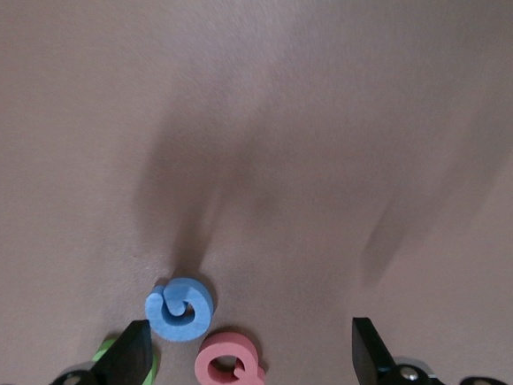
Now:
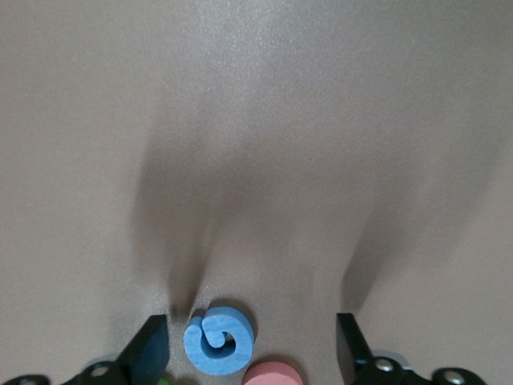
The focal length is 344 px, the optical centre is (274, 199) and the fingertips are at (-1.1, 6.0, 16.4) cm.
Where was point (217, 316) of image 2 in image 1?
[178, 286]
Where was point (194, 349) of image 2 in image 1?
[154, 315]
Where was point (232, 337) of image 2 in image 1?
[192, 307]
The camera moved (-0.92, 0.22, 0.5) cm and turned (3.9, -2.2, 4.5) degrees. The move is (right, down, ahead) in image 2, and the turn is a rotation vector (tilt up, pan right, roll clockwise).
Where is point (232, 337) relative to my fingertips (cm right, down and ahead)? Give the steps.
Match in image 1: (192, 307)
Lens distortion: small
Without the rotation = (192, 307) rotated by (-3.9, 2.2, -4.5) degrees = (214, 338)
Shift in x = 214 - 232 = -18 px
Pixels from centre = 214 - 274 = -60 px
Depth = (focal length · move right - pixels from centre · move ahead) / shift = (344 · (-0.92) - (-60) · 0.5) / (-18) = (-316.48 - (-30)) / (-18) = -286.48 / (-18) = 15.9 cm
Right of the camera = (x - centre x) · depth / focal length = (232 - 274) · 15.9 / 344 = -1.9 cm
Down from the camera = (y - centre y) · depth / focal length = (337 - 199) · 15.9 / 344 = 6.4 cm
Offset = (right, down, depth) - fingertips = (-1.9, 6.4, 15.9) - (-1.1, 6.0, 16.4) = (-0.8, 0.4, -0.5) cm
Between the fingers? yes
